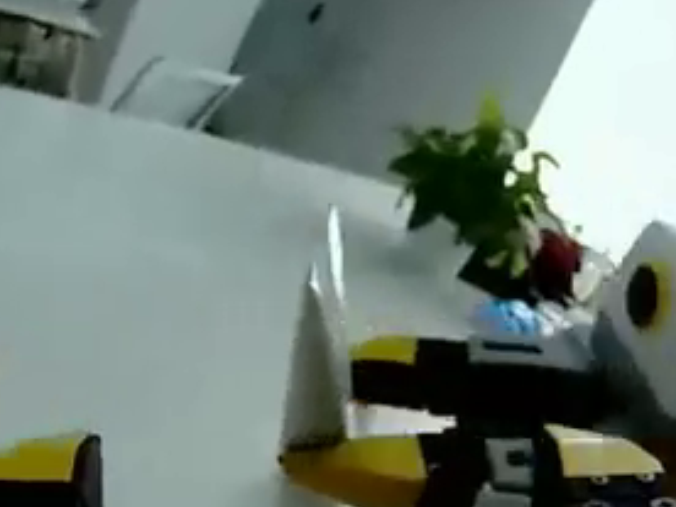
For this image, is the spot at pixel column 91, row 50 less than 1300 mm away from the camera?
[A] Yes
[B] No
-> B
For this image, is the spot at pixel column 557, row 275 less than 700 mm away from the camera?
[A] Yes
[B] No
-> B
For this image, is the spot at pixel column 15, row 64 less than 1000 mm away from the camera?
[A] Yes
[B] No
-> B
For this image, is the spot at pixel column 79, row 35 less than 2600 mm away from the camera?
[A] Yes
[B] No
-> A
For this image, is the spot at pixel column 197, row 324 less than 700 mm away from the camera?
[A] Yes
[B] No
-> A
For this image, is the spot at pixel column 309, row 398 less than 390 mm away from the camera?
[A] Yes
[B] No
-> A
